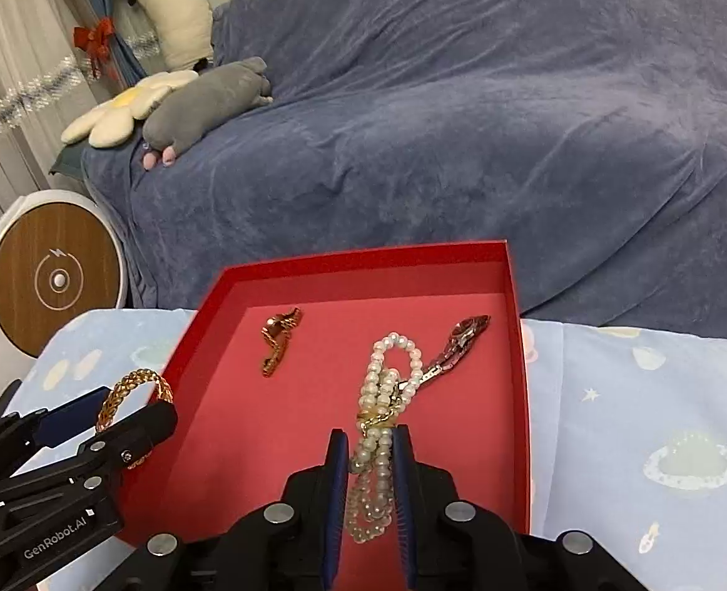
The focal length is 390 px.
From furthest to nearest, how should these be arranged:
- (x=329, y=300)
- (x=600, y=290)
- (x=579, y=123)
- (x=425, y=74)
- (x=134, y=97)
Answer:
(x=134, y=97) → (x=425, y=74) → (x=600, y=290) → (x=579, y=123) → (x=329, y=300)

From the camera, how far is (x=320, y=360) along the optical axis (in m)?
0.285

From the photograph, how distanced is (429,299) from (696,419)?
0.718 feet

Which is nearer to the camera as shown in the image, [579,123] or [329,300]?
[329,300]

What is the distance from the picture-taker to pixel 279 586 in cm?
5.6

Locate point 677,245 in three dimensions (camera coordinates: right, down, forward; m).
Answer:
(0.553, -0.108, 0.513)

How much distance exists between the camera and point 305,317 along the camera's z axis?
32.5 cm

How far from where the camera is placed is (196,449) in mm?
248

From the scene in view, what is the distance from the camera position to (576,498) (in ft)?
0.528

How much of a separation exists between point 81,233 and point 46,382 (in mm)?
714

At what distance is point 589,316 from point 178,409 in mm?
675

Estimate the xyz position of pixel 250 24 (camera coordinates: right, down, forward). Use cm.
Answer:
(-41.5, -102.2, 113.3)

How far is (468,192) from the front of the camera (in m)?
0.647

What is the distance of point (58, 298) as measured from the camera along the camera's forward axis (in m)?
0.834

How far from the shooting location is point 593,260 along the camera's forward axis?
59.2cm

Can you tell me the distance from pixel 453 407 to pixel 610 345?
120mm

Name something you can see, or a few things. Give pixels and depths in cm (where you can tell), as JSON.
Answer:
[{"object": "pearl necklace", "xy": [389, 371]}, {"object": "tray", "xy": [218, 384], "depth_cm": 29.2}, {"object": "bangle", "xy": [133, 390]}]

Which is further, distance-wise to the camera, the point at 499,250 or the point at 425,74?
the point at 425,74
